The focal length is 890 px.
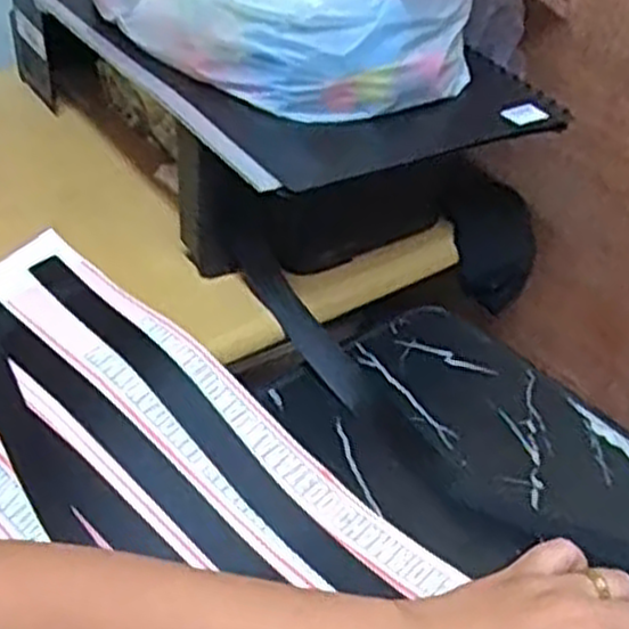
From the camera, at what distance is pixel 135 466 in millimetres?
541

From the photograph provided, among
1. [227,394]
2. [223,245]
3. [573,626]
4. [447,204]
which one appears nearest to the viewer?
[573,626]

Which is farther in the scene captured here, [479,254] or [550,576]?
[479,254]

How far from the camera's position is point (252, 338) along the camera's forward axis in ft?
2.075

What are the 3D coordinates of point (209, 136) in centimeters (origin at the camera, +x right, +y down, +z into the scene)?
(-6.5, -10.8, 55.0)

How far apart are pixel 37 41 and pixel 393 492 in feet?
1.669

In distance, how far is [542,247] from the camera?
79.5 centimetres

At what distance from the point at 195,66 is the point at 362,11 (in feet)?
0.368

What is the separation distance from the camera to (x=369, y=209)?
0.656 m

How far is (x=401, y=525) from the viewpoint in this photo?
21.13 inches

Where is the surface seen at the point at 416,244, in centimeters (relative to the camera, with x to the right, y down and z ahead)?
(7.7, -5.3, 69.8)

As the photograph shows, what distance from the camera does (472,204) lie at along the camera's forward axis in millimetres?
723

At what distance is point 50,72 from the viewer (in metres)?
0.798

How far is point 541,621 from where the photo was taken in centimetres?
38.9

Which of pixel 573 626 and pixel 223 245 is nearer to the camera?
pixel 573 626

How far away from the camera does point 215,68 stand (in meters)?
0.590

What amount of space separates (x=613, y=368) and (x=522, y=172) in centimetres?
18.1

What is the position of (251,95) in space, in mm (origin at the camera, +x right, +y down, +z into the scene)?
(-42, -140, 587)

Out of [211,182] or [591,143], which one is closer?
[211,182]

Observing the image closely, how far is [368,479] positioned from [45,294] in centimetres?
25.9

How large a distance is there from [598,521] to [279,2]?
375 millimetres

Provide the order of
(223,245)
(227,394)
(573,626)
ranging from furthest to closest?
1. (223,245)
2. (227,394)
3. (573,626)

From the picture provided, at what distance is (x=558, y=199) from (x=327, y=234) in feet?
0.738
